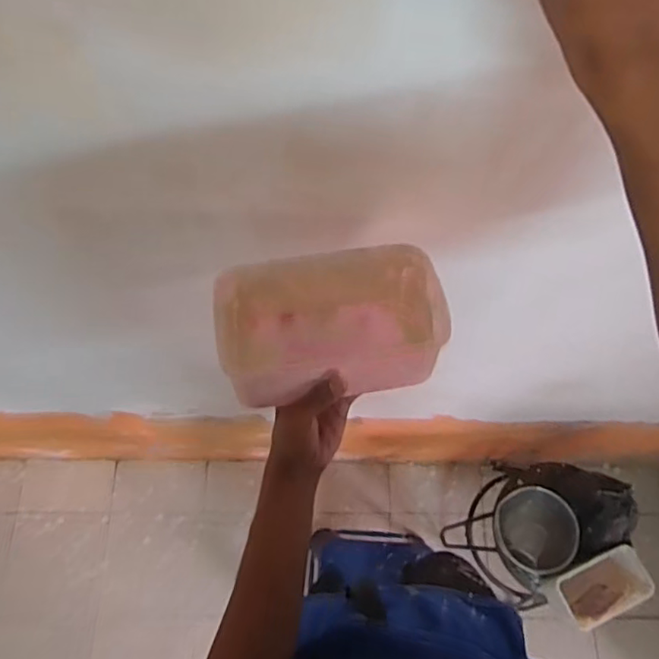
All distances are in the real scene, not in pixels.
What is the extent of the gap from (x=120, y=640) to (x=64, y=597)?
21.4cm

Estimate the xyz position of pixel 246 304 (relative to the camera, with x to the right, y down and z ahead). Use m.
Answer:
(-0.076, -0.023, 0.528)

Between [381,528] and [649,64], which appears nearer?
[649,64]

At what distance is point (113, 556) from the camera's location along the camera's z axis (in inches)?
70.72

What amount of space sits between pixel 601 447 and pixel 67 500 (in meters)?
1.70

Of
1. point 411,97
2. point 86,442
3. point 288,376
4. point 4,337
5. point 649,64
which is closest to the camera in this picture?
point 649,64

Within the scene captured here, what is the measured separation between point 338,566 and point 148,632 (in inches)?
30.58

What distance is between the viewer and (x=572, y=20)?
9.16 inches

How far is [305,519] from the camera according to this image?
514mm

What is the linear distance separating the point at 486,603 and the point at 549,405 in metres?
0.56

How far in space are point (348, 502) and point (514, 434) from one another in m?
0.56

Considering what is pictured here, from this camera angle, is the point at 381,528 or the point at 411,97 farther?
the point at 381,528

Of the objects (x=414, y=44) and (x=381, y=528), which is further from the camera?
(x=381, y=528)

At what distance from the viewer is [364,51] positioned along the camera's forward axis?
1.173 feet

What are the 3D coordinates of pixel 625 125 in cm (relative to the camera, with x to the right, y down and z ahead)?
(13.0, -9.0, 25.4)

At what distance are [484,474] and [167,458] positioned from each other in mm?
1023

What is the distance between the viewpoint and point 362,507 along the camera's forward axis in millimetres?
1840

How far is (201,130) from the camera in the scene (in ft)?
1.39

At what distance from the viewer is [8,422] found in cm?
167.5

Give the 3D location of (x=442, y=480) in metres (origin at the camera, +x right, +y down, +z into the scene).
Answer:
(0.371, 0.496, 1.902)

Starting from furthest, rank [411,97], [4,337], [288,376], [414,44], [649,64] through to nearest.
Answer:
[4,337], [288,376], [411,97], [414,44], [649,64]

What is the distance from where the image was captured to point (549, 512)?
1.38m

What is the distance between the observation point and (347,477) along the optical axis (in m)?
1.84
